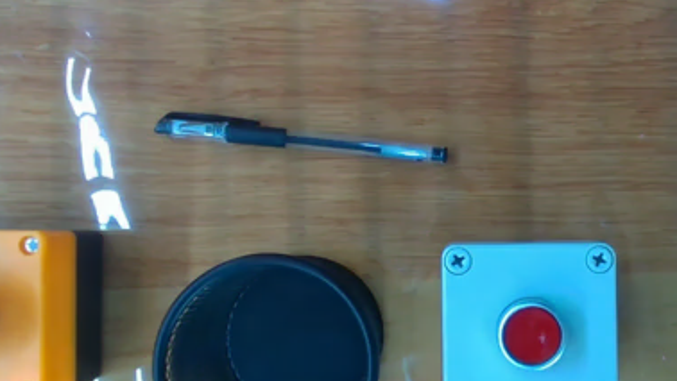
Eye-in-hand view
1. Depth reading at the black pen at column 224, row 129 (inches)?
16 in
